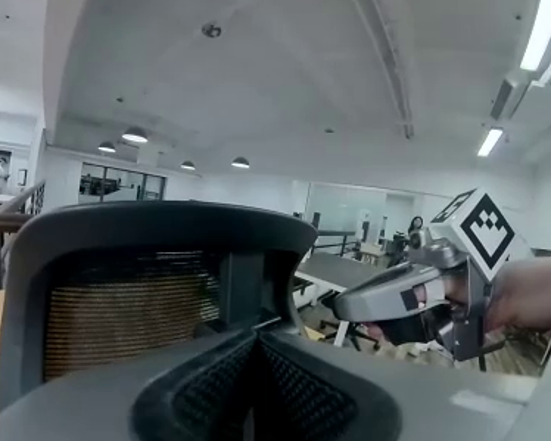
| the spot at pixel (336,289) vs the spot at pixel (258,30) closest | The spot at pixel (336,289). |
| the spot at pixel (357,124) distance to camera | 4.80 metres. |
| the spot at pixel (358,316) depth estimate | 0.20 metres. |
| the spot at pixel (145,33)-the spot at pixel (117,78) closer to camera | The spot at pixel (145,33). |
| lens-to-spot at pixel (81,95) distance | 3.63 metres. |
| distance between the spot at pixel (145,33) and the spot at pixel (336,289) | 3.89 metres. |
